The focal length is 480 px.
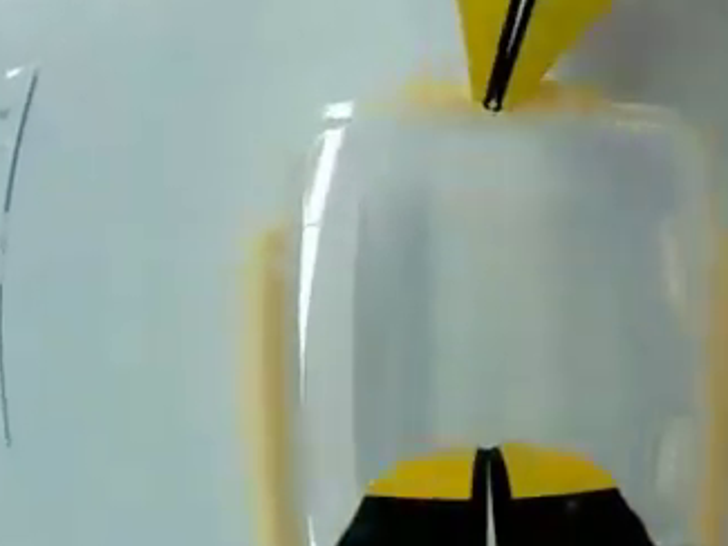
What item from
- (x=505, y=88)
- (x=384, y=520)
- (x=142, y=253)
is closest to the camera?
(x=384, y=520)

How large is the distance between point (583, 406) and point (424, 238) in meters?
0.103

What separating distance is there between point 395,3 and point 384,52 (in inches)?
1.25

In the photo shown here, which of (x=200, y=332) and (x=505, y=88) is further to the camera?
(x=200, y=332)

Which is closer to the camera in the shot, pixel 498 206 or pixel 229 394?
pixel 498 206

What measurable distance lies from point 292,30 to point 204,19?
6.8cm

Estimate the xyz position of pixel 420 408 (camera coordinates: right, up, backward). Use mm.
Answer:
(23, -60, -204)

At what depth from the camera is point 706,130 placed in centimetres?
17.7

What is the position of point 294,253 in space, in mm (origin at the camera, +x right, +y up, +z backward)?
(-33, 9, -224)

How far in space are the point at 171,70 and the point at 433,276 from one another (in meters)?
0.201

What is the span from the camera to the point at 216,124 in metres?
0.242

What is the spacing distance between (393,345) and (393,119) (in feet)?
0.344

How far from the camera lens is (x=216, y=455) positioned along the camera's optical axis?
22.9cm

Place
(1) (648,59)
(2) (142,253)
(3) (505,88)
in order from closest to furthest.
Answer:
1. (3) (505,88)
2. (1) (648,59)
3. (2) (142,253)

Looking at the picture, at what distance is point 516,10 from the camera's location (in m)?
0.114

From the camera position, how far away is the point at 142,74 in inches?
10.31

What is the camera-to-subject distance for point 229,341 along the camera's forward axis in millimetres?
230

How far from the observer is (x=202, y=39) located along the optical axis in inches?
9.90

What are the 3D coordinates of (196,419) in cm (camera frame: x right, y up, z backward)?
(-9.2, -7.7, -23.3)

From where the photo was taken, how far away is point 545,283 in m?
0.194

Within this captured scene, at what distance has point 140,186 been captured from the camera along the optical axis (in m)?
0.253

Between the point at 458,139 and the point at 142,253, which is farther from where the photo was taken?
the point at 142,253

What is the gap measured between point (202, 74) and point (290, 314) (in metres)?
0.146
